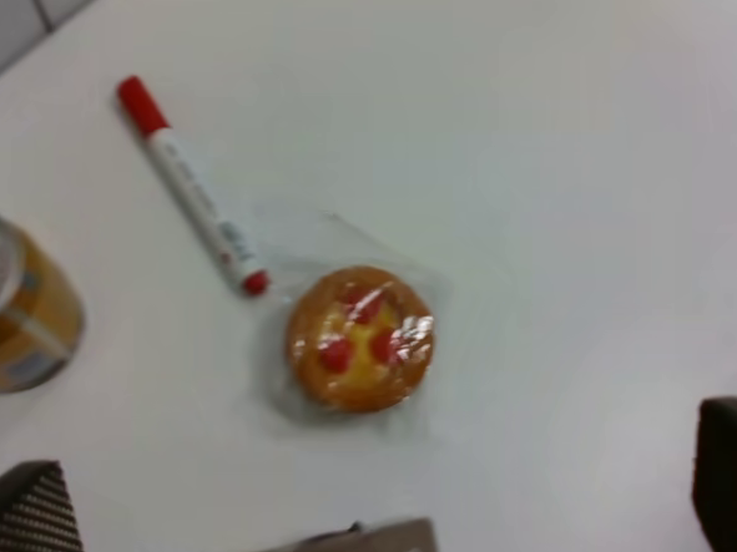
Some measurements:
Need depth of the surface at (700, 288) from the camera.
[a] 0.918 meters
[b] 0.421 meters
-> [b]
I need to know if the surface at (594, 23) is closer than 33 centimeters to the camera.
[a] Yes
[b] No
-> [b]
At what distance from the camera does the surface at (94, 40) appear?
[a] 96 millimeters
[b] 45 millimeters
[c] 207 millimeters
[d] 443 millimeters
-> [d]
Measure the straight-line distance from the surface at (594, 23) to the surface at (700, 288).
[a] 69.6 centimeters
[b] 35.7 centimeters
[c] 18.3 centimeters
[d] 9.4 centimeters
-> [c]
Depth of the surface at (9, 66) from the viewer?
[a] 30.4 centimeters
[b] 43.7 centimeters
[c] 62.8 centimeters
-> [b]
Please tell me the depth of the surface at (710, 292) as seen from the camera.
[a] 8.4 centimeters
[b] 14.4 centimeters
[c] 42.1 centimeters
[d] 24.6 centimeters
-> [c]
